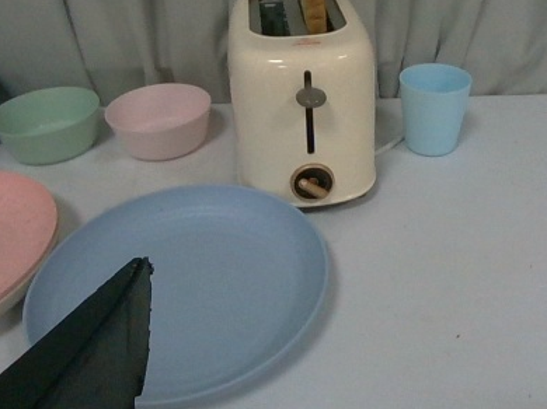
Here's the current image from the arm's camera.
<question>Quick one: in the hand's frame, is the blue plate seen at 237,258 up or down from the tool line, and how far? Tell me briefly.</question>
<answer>Shift 10.2 inches down.</answer>
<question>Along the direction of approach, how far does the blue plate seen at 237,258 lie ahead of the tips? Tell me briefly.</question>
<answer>11.2 inches forward.</answer>
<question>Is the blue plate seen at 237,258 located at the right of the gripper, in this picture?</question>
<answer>No.</answer>
